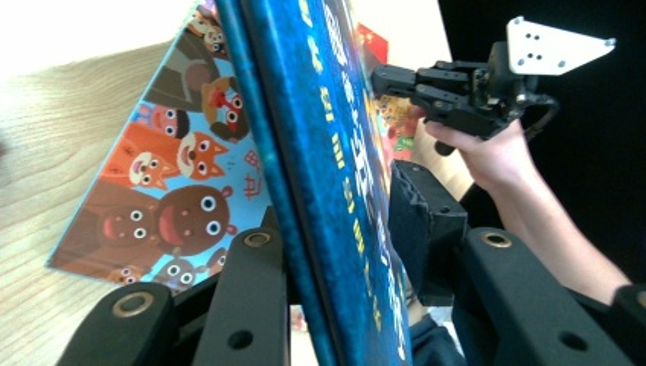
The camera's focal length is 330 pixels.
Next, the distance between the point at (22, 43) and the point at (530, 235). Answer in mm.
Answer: Looks like 432 mm.
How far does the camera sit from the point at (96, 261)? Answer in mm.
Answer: I'd estimate 167 mm.
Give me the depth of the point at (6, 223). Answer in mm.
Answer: About 160 mm from the camera.
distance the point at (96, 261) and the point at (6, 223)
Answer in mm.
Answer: About 44 mm.
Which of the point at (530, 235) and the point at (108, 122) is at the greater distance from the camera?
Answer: I think the point at (530, 235).
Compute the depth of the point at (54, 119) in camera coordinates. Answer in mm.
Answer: Depth: 173 mm.
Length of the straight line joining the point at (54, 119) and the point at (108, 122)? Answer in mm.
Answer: Somewhere around 25 mm.
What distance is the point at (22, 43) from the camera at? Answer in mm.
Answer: Approximately 166 mm.
